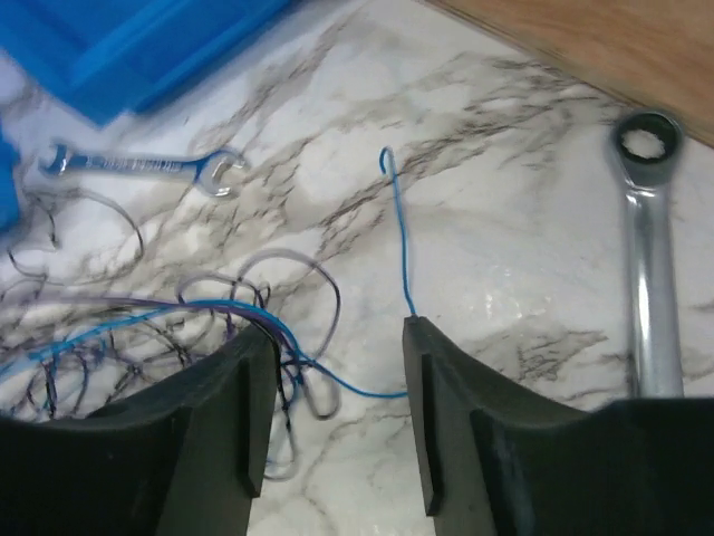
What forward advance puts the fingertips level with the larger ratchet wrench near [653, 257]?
roughly 4.7 centimetres
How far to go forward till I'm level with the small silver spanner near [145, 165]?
roughly 14.5 centimetres
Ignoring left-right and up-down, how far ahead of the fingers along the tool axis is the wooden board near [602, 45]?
roughly 13.8 centimetres
